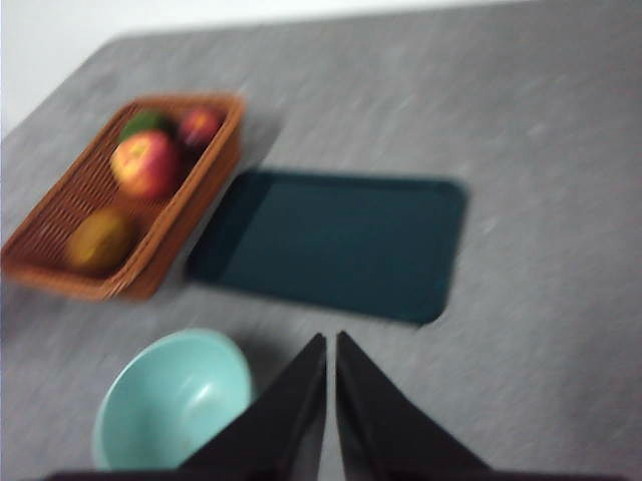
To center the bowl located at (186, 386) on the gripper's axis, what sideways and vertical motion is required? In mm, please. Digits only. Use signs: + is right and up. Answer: -121, -183
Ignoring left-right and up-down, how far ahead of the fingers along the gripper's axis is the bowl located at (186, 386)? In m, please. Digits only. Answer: 0.209
